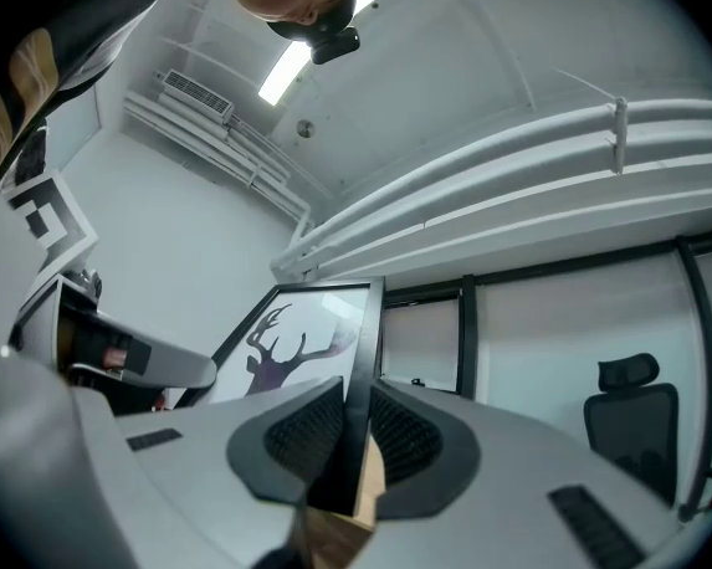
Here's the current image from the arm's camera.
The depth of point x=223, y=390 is 0.12 metres.
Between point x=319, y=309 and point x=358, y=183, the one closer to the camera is point x=319, y=309.
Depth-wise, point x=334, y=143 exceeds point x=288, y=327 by 1.75 metres.
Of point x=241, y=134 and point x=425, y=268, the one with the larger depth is point x=241, y=134.
